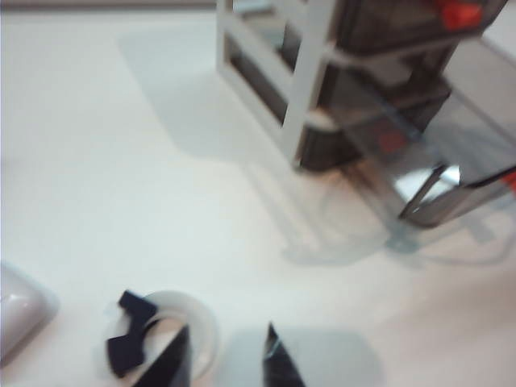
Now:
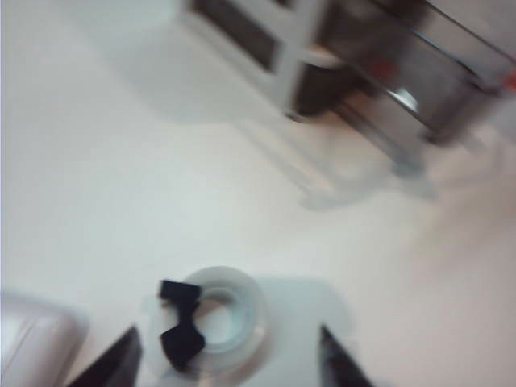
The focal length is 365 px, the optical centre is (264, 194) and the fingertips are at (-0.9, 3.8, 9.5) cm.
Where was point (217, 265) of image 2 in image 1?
[180, 291]
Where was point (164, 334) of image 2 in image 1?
[110, 340]
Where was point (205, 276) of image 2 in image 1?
[165, 297]
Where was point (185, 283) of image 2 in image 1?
[144, 299]
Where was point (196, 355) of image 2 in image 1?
[132, 367]
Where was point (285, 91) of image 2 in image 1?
[294, 146]
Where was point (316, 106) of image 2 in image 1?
[321, 164]
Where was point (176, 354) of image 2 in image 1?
[116, 361]
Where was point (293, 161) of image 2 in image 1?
[286, 211]
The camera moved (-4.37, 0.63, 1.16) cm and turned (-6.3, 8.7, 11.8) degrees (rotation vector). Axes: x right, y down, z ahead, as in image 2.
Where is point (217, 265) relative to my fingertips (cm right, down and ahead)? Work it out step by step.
Match in image 1: (180, 291)
Lens distortion: small
Without the rotation = (180, 291) rotated by (6.3, -8.7, -11.8) degrees = (141, 274)
Parallax in x = 141 - 217 = -76 px
Pixels from centre = 141 - 264 = -123 px
Depth = (focal length * move right - pixels from centre * move ahead) / parallax = (365 * (-4.37) - (-123) * 1.16) / (-76) = (-1595.05 - (-142.68)) / (-76) = -1452.37 / (-76) = 19.1 cm
Right of the camera = (x - centre x) * depth / focal length = (217 - 264) * 19.1 / 365 = -2.5 cm
Down from the camera = (y - centre y) * depth / focal length = (265 - 194) * 19.1 / 365 = 3.7 cm
Offset = (right, down, depth) - fingertips = (-2.5, 3.7, 19.1) - (-0.9, 3.8, 9.5) = (-1.6, -0.1, 9.6) cm
Is that point where the fingertips would close? no
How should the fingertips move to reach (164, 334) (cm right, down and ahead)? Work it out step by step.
Match in image 1: (110, 340)
Lens distortion: small
Without the rotation = (110, 340) rotated by (6.3, -8.7, -11.8) degrees = (80, 338)
Parallax in x = 80 - 164 = -84 px
Pixels from centre = 80 - 264 = -184 px
Depth = (focal length * move right - pixels from centre * move ahead) / parallax = (365 * (-4.37) - (-184) * 1.16) / (-84) = (-1595.05 - (-213.44)) / (-84) = -1381.61 / (-84) = 16.4 cm
Right of the camera = (x - centre x) * depth / focal length = (164 - 264) * 16.4 / 365 = -4.5 cm
Down from the camera = (y - centre y) * depth / focal length = (334 - 194) * 16.4 / 365 = 6.3 cm
Offset = (right, down, depth) - fingertips = (-4.5, 6.3, 16.4) - (-0.9, 3.8, 9.5) = (-3.6, 2.5, 6.9) cm
Is that point where the fingertips would close? no
